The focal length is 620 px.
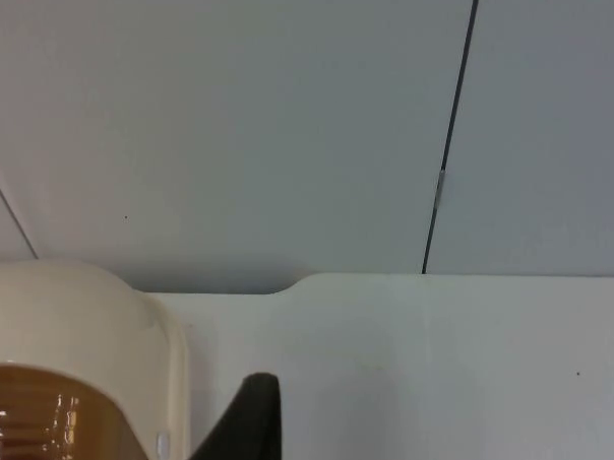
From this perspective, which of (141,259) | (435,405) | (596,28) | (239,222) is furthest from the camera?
(141,259)

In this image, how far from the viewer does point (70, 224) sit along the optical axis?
1.990 feet

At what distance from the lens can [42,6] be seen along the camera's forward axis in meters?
0.43

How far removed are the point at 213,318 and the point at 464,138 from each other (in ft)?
0.95

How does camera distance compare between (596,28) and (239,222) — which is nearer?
(596,28)

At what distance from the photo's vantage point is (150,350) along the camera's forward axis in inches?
14.99

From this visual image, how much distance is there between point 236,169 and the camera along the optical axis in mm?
539

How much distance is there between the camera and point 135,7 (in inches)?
16.82

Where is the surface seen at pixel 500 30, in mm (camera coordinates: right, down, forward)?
(131, -135, 427)

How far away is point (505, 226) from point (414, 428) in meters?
0.20

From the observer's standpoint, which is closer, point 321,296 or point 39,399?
point 39,399

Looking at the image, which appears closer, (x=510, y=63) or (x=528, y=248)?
(x=510, y=63)

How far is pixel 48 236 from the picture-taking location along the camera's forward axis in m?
0.62

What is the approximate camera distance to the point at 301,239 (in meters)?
0.61

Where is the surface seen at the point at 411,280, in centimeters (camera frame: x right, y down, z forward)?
(10.6, 5.2, 63.0)

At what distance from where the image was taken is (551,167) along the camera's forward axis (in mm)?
520

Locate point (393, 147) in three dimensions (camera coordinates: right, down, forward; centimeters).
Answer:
(7.1, -6.7, 51.0)

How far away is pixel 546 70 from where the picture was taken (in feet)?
1.48

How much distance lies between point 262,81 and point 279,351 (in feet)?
0.82

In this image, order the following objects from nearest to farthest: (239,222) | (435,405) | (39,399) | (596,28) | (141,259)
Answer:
(39,399) < (596,28) < (435,405) < (239,222) < (141,259)

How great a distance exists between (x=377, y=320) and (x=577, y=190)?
21.3 cm

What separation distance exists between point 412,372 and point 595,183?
22.7 cm

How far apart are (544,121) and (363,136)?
139 millimetres
